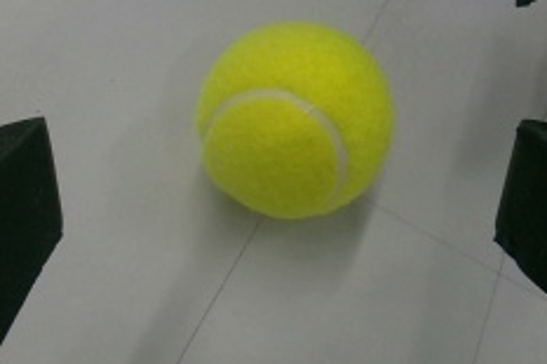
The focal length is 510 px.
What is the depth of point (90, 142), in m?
0.199
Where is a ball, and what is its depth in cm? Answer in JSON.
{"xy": [294, 120], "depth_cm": 14.6}
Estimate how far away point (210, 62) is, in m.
0.228
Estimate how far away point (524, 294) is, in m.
0.200
